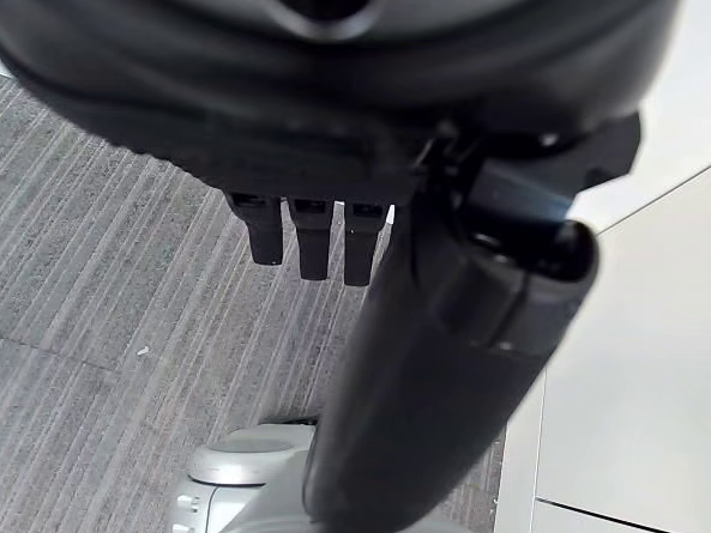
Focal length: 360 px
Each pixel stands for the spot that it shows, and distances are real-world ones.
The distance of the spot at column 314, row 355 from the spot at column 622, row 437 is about 45.6 cm.
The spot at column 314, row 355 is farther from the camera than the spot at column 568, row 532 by 17.2 cm.
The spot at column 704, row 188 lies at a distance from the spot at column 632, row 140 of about 56.7 cm.
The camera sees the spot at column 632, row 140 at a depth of 6.1 cm.
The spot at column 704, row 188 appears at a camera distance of 45.3 cm.
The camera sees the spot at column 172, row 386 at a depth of 58.2 cm.
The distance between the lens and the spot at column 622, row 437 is 43.0 cm.
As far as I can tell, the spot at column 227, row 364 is 60.3 cm from the camera.
